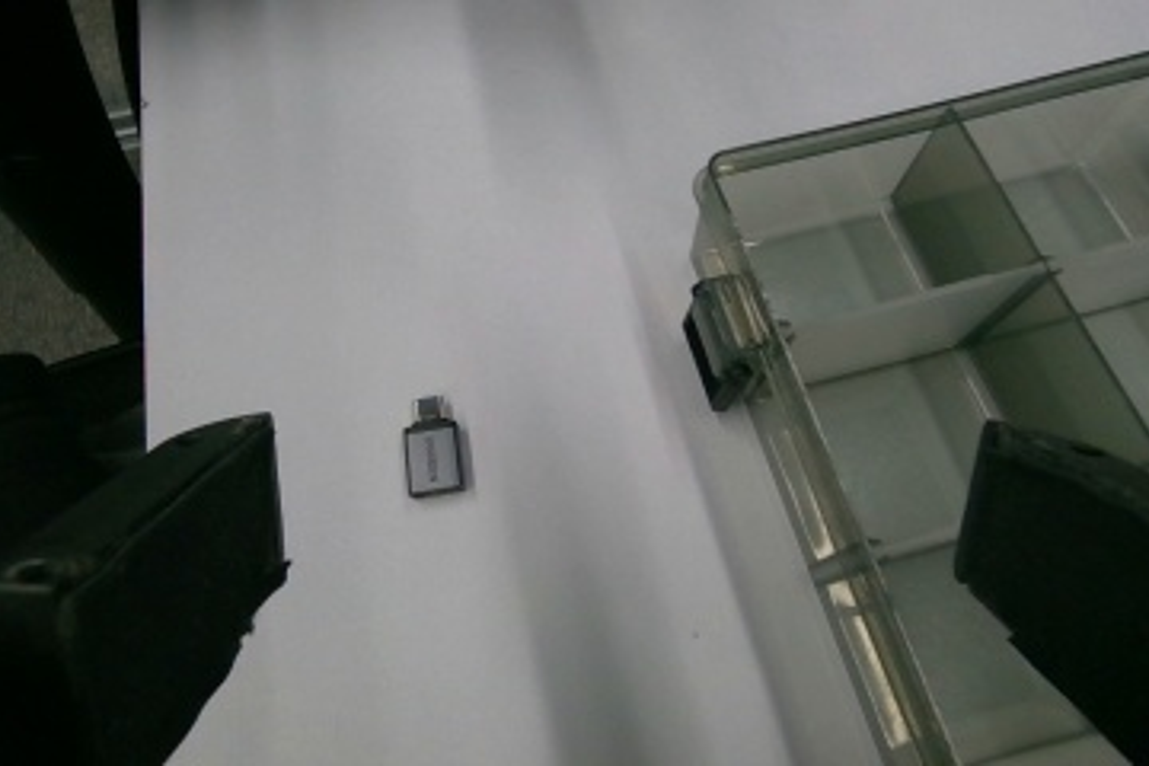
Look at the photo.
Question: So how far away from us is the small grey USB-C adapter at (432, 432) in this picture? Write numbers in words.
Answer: eighteen centimetres

